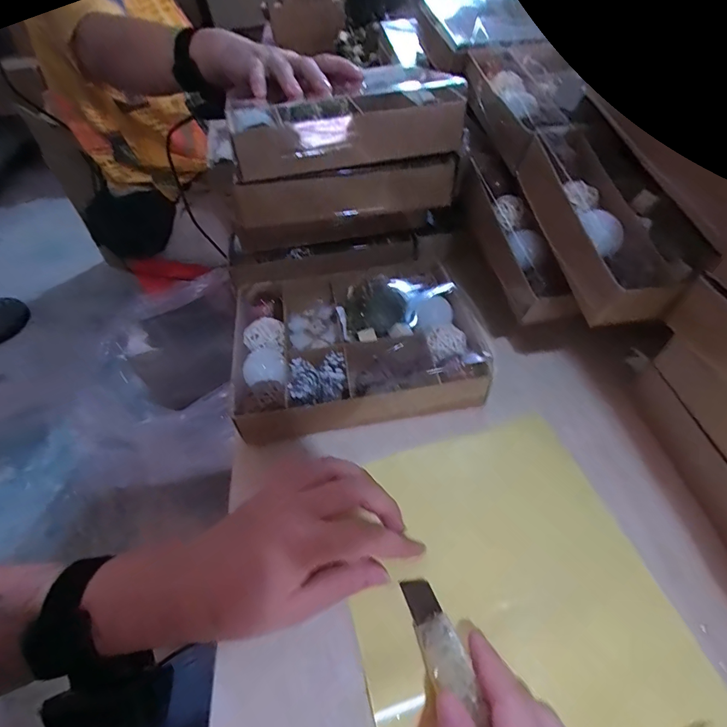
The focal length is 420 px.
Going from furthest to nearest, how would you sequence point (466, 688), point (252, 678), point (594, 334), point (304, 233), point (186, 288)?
point (186, 288)
point (304, 233)
point (594, 334)
point (252, 678)
point (466, 688)

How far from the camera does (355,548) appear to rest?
255 mm

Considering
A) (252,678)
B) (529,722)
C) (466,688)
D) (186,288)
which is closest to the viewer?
(529,722)

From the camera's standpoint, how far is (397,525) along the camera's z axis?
0.277 metres

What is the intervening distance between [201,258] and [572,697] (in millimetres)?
1053

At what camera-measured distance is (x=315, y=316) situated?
0.443m

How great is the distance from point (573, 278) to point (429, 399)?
0.139m

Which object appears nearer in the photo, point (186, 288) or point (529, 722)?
point (529, 722)

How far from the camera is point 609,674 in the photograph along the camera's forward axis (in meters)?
0.237

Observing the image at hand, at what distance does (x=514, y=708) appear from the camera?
7.49 inches

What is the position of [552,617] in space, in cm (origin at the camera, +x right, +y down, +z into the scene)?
(11.7, 15.7, 25.9)

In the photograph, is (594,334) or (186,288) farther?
(186,288)

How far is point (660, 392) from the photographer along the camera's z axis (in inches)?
12.68

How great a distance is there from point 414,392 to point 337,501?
0.108m

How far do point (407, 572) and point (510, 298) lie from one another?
233 millimetres

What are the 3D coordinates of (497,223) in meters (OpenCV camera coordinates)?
(0.117, -0.122, 0.368)

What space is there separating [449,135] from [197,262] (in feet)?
2.705

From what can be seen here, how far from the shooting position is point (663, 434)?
31.6 cm

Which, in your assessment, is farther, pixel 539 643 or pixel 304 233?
pixel 304 233

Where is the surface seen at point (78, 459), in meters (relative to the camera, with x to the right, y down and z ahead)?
(-0.860, 0.290, 1.270)

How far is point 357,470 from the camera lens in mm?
290

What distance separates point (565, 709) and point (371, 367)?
263 millimetres

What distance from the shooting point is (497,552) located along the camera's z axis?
0.939 feet
